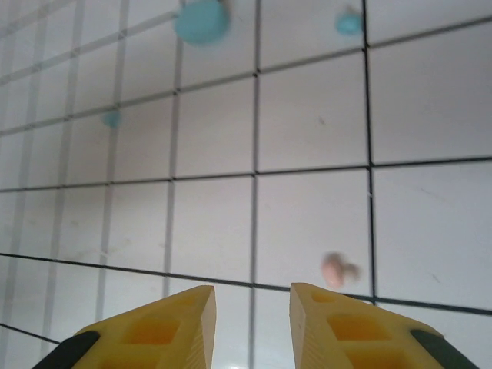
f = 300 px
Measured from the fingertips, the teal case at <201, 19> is twelve inches away.
